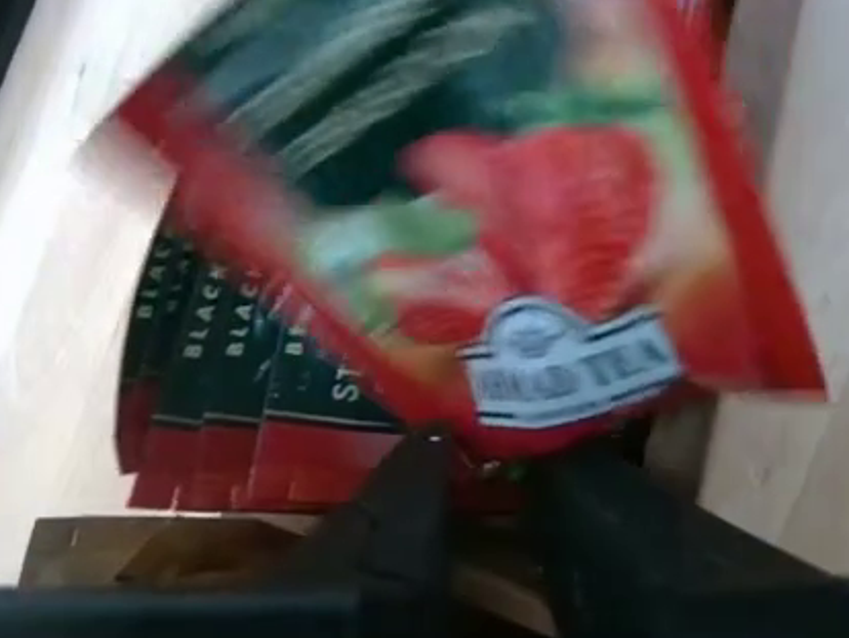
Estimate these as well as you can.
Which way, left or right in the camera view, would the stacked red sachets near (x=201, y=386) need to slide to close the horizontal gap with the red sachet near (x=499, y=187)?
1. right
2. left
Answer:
1.
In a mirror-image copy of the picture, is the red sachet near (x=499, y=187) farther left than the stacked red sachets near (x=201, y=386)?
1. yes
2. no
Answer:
1.
